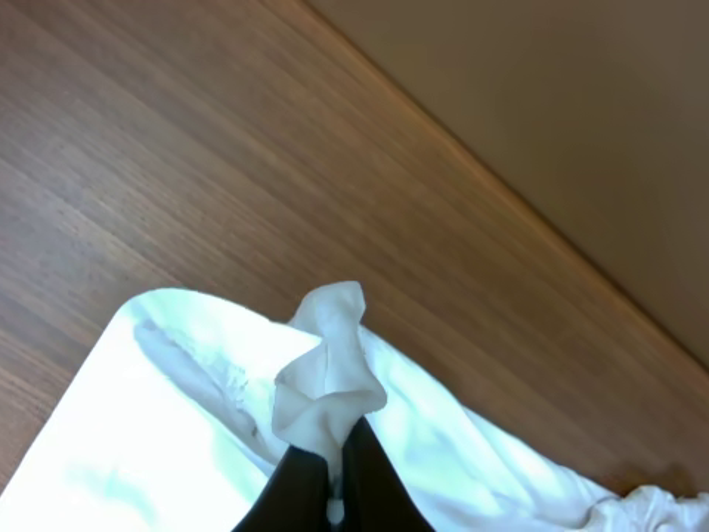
The point at (473, 370) is how far from the camera?
Options: 0.832 m | 0.306 m | 0.504 m | 0.185 m
-> 0.306 m
What is the distance between the point at (279, 42) and the point at (105, 467), measured point to point?
Options: 0.263 m | 0.136 m
-> 0.263 m
Seen from the camera, which is farther off, the point at (93, 460) or the point at (322, 90)?
Options: the point at (322, 90) | the point at (93, 460)
-> the point at (322, 90)
How far away from the viewer does the point at (105, 67) sit?
Options: 0.964 m | 0.268 m | 0.508 m | 0.141 m
-> 0.268 m
Is the point at (105, 467) more in the foreground than the point at (279, 42)?
Options: Yes | No
-> Yes
Give me the depth of the point at (216, 473).
Options: 0.249 m | 0.092 m | 0.151 m | 0.411 m
-> 0.249 m
